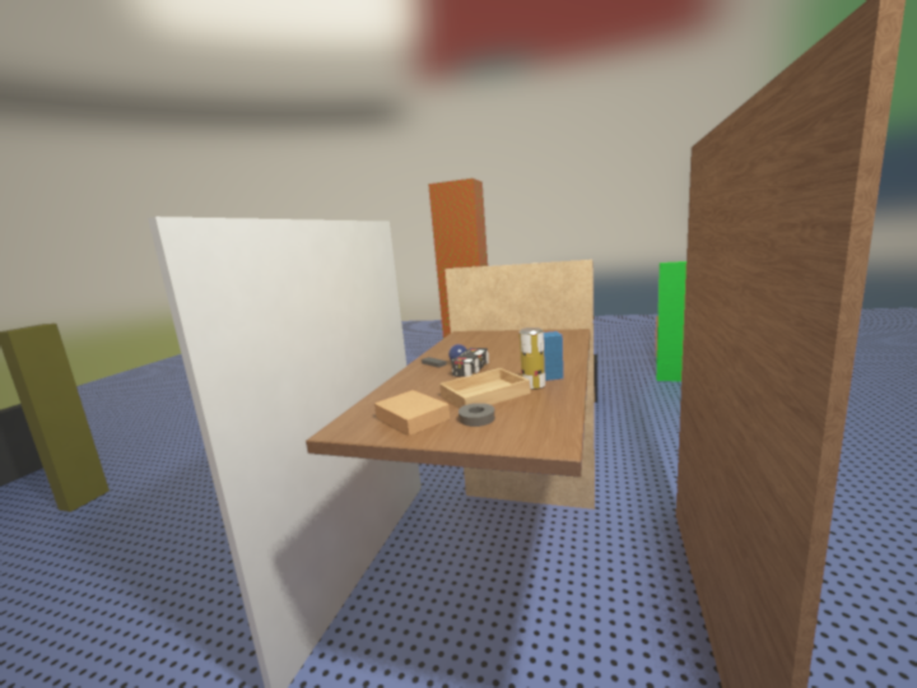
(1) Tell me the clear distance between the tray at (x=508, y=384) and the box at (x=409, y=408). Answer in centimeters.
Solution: 4 cm
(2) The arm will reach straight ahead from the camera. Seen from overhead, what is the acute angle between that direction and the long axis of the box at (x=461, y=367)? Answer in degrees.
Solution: 25 deg
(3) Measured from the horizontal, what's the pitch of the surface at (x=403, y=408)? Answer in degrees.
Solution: 1 deg
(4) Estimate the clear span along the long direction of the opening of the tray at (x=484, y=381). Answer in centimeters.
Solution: 15 cm
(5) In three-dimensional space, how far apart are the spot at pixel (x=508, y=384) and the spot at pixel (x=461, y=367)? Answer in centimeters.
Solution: 14 cm
